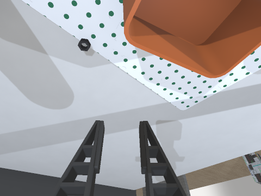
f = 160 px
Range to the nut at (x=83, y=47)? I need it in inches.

Around 7.9 inches

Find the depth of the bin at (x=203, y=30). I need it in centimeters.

Around 19.2 centimeters

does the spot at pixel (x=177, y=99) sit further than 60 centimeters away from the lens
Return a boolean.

False

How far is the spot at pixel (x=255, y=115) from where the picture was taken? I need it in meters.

Around 0.339 meters

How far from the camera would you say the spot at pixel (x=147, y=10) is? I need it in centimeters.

Around 17.2 centimeters

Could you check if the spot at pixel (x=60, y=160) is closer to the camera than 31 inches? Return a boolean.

True

